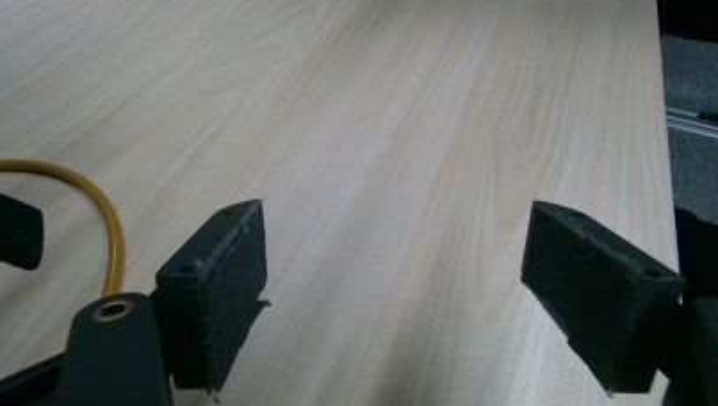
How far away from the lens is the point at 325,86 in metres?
0.231

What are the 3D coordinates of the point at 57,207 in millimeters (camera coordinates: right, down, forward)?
(-139, 2, 179)

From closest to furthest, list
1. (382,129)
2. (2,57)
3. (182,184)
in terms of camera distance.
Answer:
1. (182,184)
2. (382,129)
3. (2,57)

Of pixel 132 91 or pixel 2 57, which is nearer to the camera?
pixel 132 91

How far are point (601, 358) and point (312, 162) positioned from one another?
0.149m

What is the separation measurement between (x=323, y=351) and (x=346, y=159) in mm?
94

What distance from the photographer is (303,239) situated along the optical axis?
16.8 centimetres

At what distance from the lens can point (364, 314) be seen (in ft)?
0.486

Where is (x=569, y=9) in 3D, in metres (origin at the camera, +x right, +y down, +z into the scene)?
(0.155, -0.143, 0.281)

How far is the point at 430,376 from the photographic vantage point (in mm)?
135

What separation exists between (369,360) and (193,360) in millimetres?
80

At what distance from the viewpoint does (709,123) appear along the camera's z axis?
1126 mm

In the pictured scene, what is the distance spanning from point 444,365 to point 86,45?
0.971 feet

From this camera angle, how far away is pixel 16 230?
83 millimetres

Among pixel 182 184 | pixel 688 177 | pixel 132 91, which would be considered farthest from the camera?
pixel 688 177

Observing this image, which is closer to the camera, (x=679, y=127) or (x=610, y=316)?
(x=610, y=316)

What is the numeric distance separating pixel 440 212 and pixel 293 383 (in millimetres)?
93

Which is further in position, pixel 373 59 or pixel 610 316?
pixel 373 59

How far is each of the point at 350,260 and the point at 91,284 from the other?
105 millimetres

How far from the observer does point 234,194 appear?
183 mm

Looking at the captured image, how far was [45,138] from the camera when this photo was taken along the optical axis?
0.679 ft

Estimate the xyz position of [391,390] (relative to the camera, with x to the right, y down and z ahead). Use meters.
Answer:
(0.011, 0.064, 0.132)

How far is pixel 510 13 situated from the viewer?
278mm
